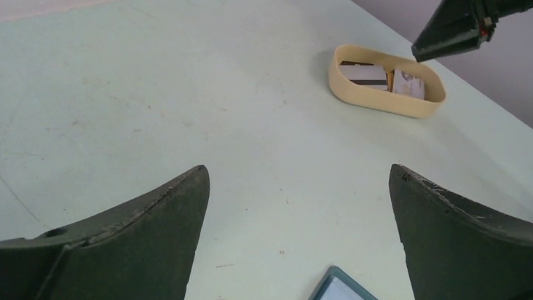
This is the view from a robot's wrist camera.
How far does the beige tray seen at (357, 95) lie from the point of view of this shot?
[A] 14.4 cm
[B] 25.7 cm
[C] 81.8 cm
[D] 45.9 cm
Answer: [D] 45.9 cm
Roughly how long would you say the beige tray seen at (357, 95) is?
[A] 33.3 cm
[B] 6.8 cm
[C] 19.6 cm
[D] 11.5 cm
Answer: [C] 19.6 cm
